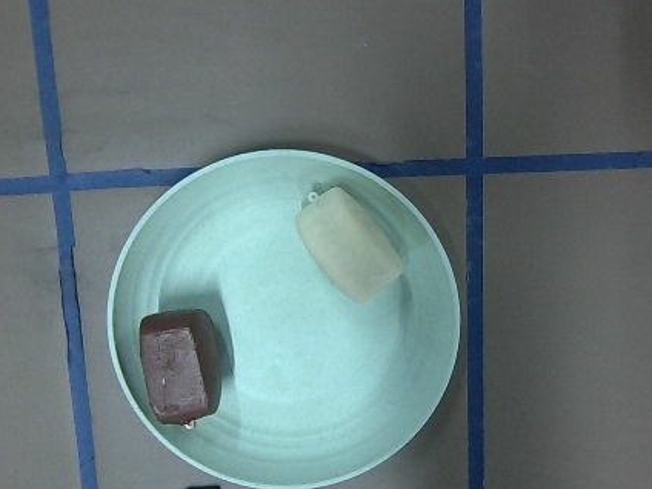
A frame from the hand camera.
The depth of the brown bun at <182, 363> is 395 mm.
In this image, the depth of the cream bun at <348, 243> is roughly 391 mm.
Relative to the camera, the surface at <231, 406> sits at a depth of 442 mm.
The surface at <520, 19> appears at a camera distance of 399 mm.
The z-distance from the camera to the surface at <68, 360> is 444 mm.
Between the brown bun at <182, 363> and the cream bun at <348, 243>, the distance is 111 mm.
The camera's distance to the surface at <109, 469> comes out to 456 mm.
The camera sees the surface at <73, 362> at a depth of 444 mm.
